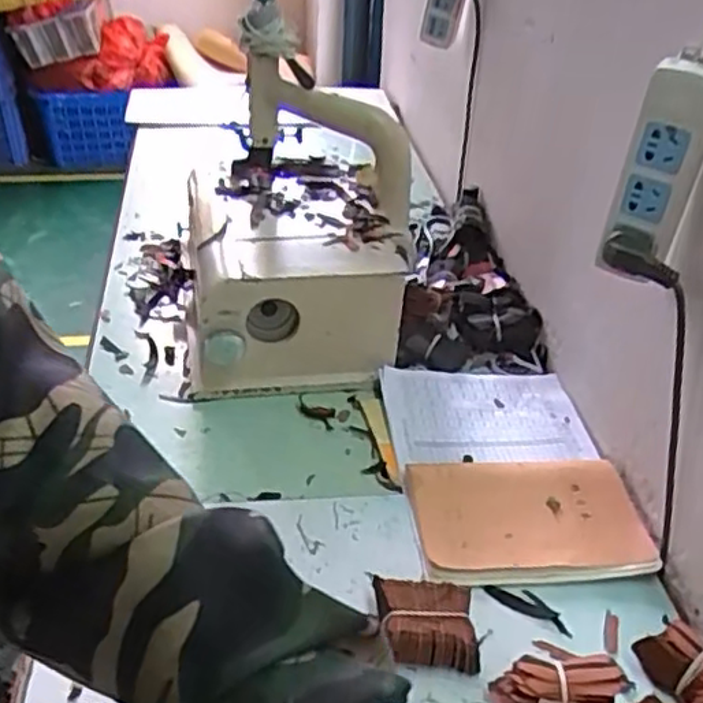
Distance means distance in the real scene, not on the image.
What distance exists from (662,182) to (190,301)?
1.949ft

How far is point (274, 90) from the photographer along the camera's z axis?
933 mm

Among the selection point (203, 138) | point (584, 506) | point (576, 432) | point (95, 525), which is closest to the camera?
point (95, 525)

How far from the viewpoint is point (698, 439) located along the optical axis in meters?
0.662

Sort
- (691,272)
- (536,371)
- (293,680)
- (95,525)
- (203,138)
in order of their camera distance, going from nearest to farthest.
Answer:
(293,680), (95,525), (691,272), (536,371), (203,138)

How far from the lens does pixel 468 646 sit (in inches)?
23.77

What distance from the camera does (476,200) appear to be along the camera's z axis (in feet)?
3.800

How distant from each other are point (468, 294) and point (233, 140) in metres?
0.615

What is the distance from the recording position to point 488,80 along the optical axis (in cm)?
107.9

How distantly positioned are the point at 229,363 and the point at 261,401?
0.193ft

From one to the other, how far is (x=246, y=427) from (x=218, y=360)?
0.262ft

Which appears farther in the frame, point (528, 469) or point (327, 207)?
point (327, 207)

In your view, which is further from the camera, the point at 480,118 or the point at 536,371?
the point at 480,118

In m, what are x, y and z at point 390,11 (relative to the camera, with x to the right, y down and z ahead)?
(0.076, -0.682, 1.634)

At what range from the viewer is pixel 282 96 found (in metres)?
0.940

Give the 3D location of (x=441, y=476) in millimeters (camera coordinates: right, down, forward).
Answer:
(86, 121, 752)

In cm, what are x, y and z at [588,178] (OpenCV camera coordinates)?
(30.6, -22.2, 105.1)

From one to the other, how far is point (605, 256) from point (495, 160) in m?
0.505

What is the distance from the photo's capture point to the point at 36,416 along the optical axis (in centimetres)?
32.3

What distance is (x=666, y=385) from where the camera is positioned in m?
0.820

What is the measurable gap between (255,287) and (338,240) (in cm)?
13.8

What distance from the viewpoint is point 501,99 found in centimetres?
105.9

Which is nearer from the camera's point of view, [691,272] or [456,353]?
[691,272]
